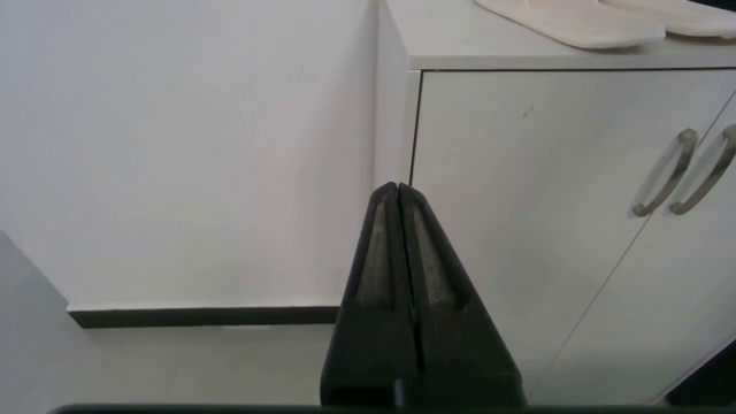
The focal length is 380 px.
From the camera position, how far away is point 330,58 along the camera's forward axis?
391mm

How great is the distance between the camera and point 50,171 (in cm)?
46.8

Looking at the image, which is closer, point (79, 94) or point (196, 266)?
point (79, 94)

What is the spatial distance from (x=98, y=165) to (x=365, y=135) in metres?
0.335

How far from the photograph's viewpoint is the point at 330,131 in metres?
0.443

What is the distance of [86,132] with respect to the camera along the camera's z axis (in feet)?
1.433

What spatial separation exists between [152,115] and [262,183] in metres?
0.146

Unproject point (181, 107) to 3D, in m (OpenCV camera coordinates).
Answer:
(-0.211, -0.118, 0.421)

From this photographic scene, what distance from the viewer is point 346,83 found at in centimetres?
40.6

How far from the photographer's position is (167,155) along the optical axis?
45.9 cm

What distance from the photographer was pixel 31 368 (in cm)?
49.3

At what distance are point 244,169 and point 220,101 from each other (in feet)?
0.296

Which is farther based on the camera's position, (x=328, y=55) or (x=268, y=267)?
(x=268, y=267)

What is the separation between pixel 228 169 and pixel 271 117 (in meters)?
0.096

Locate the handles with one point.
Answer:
(677, 174)

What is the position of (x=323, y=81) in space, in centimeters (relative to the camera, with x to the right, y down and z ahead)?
(-4.7, -14.2, 40.5)

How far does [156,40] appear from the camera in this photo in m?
0.383
